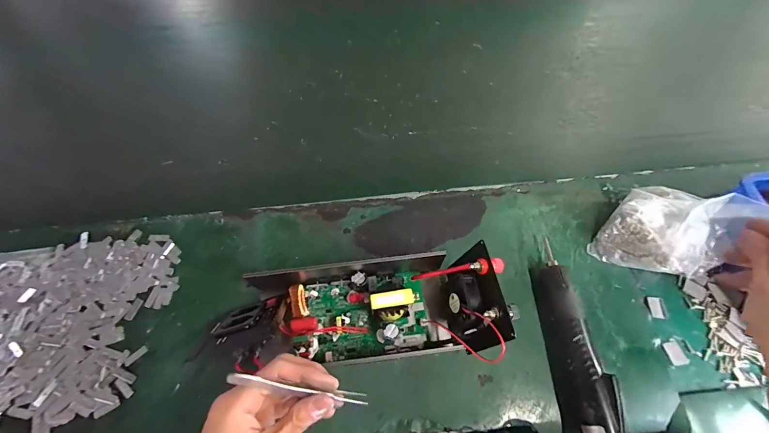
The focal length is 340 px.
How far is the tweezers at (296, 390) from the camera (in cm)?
27.5
